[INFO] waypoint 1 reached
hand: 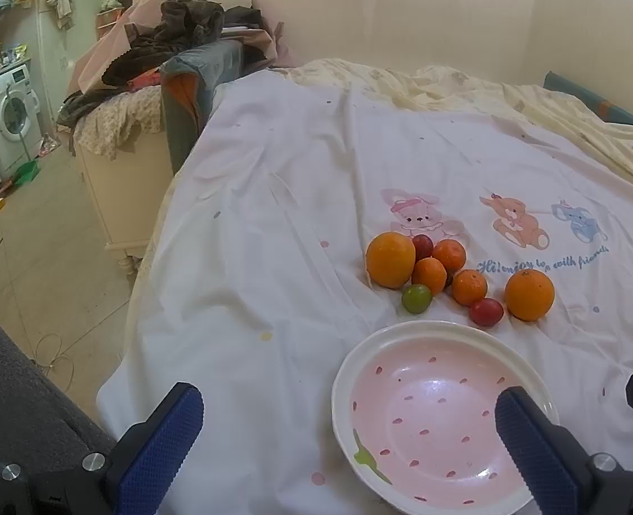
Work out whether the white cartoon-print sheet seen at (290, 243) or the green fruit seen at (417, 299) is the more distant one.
The white cartoon-print sheet.
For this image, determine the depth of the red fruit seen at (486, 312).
343 millimetres.
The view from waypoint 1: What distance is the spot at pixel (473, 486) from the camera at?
202 millimetres.
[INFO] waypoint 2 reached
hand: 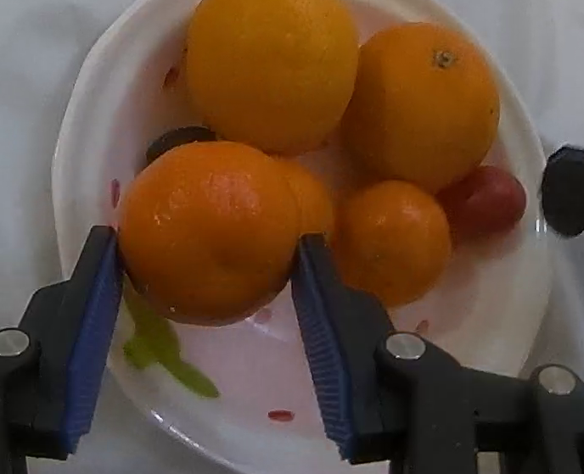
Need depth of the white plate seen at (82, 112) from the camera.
144 millimetres.
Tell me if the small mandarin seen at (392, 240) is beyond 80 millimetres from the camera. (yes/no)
Yes.
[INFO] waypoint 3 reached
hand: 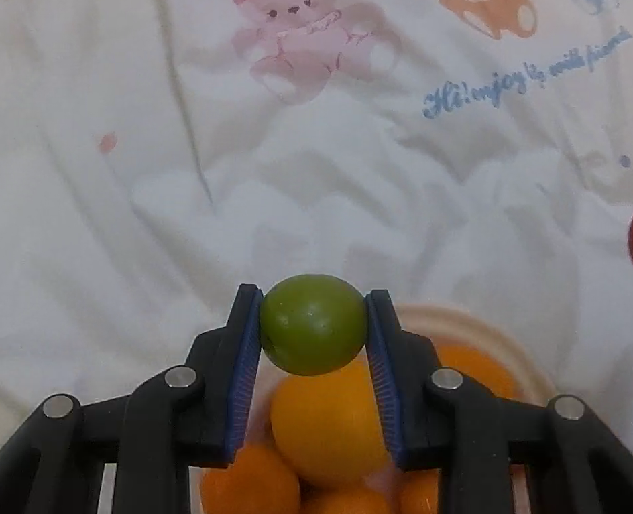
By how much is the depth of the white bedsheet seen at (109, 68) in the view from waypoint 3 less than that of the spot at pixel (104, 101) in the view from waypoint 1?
466 millimetres.
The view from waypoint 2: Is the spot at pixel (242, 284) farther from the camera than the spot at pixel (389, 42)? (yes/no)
No.
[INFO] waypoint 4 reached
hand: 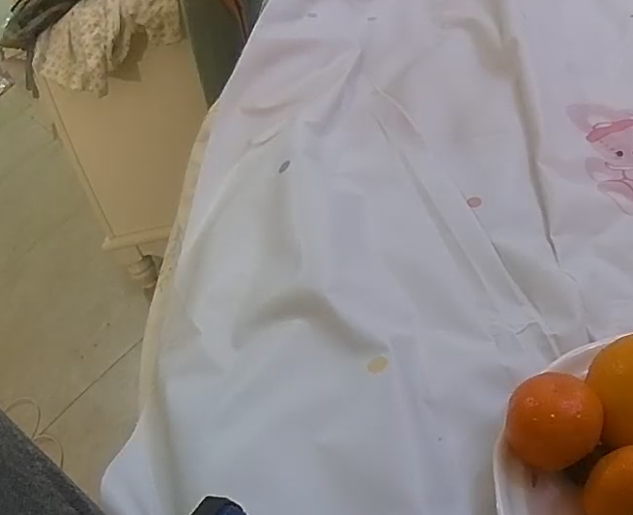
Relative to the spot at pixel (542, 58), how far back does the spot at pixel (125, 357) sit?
527 millimetres.
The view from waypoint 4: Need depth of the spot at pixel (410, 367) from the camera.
296 millimetres.
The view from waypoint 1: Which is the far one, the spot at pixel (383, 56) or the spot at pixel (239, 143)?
The spot at pixel (383, 56).
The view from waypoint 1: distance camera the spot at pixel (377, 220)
471 millimetres.
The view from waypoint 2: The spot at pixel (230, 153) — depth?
119 millimetres.
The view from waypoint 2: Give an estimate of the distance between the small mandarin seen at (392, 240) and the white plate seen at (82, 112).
106 millimetres.
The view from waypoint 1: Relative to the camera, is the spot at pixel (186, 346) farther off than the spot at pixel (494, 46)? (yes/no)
No.
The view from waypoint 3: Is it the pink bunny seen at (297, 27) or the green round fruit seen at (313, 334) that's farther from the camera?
The pink bunny.
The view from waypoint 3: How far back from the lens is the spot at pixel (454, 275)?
236 millimetres.
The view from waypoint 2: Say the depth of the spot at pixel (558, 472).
61 millimetres.
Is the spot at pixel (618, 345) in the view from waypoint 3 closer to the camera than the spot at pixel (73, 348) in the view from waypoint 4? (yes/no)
Yes.
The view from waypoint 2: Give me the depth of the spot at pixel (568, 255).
232 millimetres.
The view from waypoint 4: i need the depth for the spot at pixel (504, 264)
355 millimetres.
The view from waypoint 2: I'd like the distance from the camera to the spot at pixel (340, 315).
96 millimetres.
